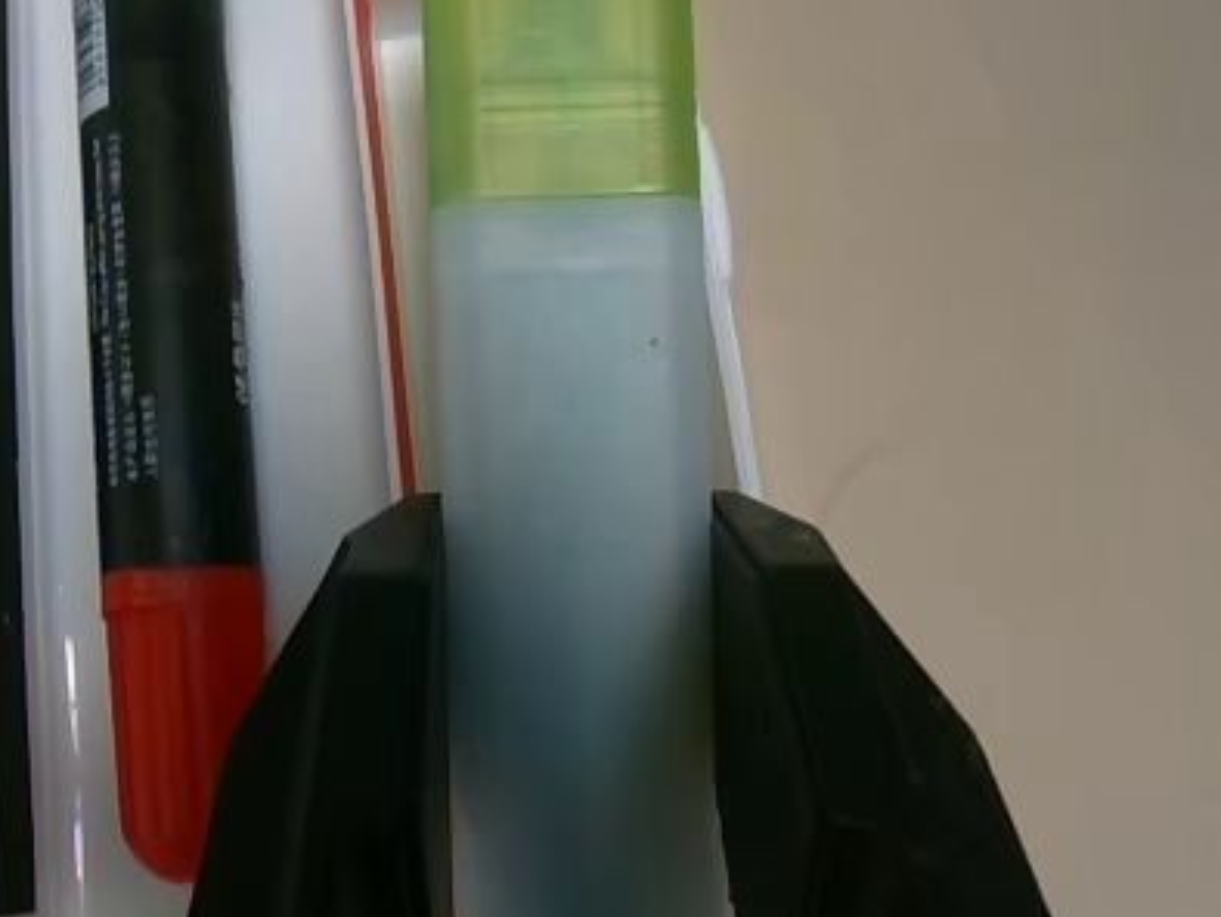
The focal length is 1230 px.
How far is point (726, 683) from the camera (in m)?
0.105
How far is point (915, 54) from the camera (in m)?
0.152
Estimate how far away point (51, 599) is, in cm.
13.8
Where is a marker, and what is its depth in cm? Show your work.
Position in the image: (165, 298)
Edge pixels: (90, 359), (241, 351)
Size in the image = √((241 − 90)² + (359 − 351)²) = 151 px
Actual size ≈ 1.7 cm
Depth = focal length × actual size / size in the image = 1230 × 1.7 / 151 = 13.8 cm
